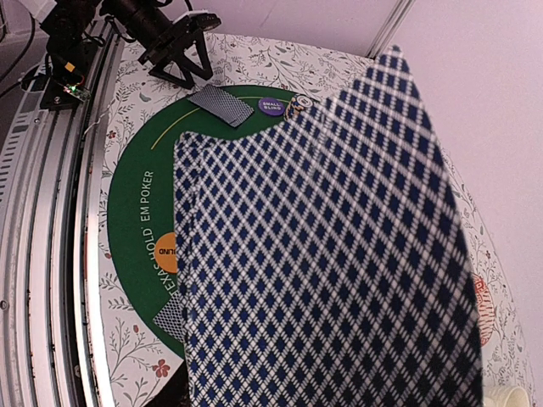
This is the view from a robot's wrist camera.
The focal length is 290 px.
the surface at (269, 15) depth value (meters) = 0.62
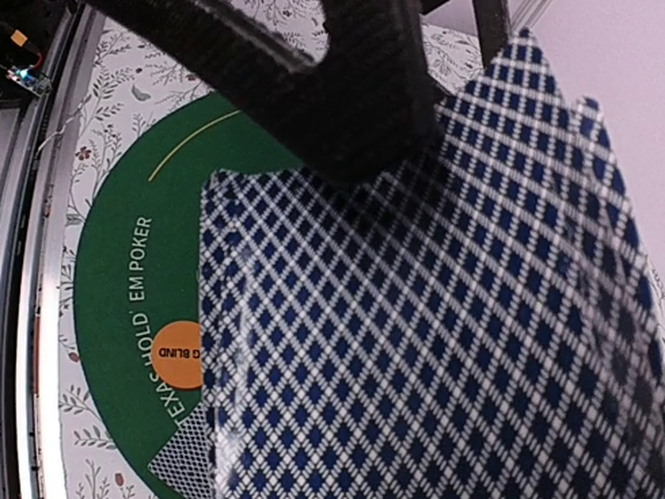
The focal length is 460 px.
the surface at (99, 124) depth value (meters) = 0.38
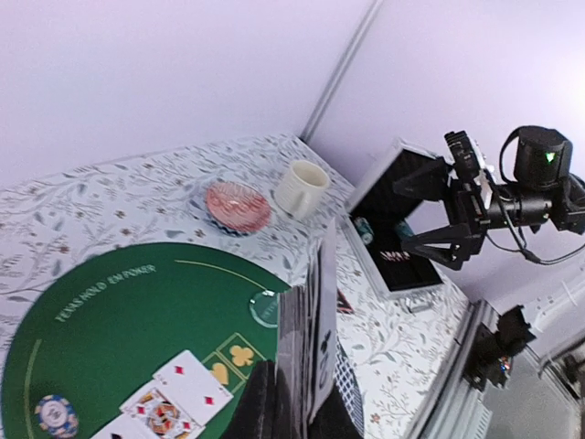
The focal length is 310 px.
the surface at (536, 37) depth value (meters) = 0.48
